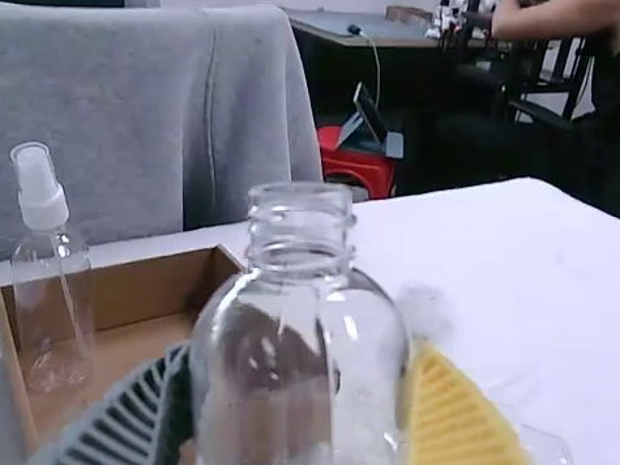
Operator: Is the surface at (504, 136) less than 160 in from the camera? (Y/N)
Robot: Y.
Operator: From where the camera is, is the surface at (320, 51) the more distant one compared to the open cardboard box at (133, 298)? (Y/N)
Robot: Y.
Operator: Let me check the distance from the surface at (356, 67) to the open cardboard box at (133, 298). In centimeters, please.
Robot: 164.3 cm.
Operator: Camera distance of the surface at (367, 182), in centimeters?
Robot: 170.3 cm.
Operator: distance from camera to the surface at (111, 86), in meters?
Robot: 0.452 m.
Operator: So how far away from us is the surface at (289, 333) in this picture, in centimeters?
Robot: 10.7 cm.
